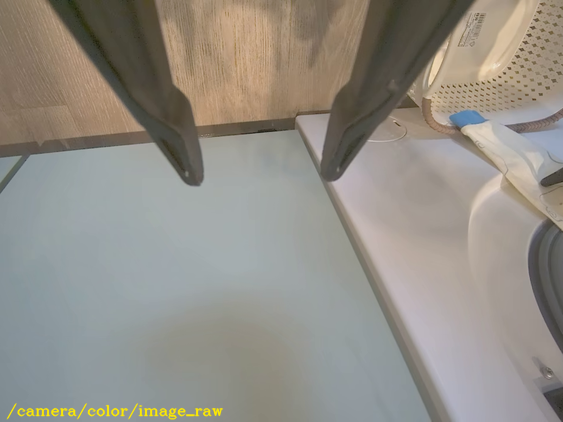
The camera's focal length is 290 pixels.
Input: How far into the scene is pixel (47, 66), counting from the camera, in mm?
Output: 402
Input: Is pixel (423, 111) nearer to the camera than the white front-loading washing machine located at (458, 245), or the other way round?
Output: white front-loading washing machine located at (458, 245)
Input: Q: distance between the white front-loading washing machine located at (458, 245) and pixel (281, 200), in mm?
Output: 184
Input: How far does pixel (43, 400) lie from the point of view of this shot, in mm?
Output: 176
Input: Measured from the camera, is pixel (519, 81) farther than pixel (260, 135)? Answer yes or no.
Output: yes
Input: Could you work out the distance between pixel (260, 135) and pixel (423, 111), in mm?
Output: 235
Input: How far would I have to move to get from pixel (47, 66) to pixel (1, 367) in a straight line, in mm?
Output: 431
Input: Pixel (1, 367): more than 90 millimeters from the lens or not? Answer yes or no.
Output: yes
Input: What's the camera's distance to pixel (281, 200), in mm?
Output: 331
